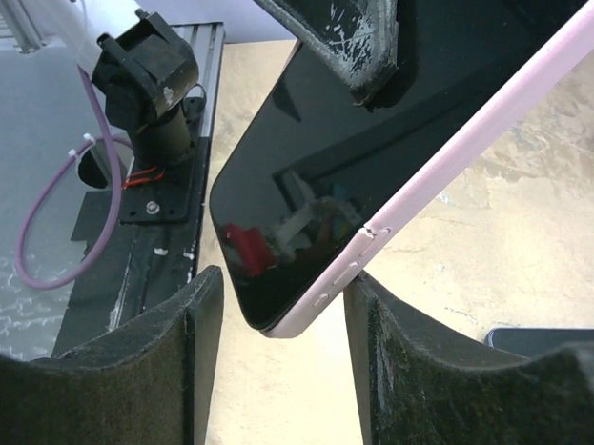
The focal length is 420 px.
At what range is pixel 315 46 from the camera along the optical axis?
119 mm

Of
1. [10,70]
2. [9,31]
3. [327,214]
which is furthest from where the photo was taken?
[9,31]

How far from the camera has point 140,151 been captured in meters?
0.434

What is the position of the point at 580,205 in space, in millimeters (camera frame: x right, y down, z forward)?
(284, -17, 419)

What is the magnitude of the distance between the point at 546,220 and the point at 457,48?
0.378 metres

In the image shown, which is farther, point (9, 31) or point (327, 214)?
point (9, 31)

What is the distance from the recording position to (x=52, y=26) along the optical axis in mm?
355

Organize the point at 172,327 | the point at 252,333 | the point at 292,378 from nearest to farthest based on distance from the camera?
the point at 172,327 < the point at 292,378 < the point at 252,333

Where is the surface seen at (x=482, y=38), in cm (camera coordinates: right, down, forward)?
(4.0, -4.0, 9.1)

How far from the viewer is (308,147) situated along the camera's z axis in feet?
0.436

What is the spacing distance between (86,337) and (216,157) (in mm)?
237

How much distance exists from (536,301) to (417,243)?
0.365ft

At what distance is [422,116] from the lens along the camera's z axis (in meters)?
0.101

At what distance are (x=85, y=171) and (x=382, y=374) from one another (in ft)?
1.523

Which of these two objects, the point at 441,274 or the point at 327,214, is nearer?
the point at 327,214

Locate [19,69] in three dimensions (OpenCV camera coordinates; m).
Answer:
(-0.409, -0.226, 0.599)

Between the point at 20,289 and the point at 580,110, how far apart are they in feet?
2.118

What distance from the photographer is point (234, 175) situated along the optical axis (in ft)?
0.547

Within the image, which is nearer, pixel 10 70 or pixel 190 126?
pixel 190 126

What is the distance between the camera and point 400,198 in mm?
105

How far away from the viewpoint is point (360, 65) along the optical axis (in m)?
0.108

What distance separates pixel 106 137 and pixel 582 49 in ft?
1.201

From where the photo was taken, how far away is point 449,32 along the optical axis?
97 millimetres
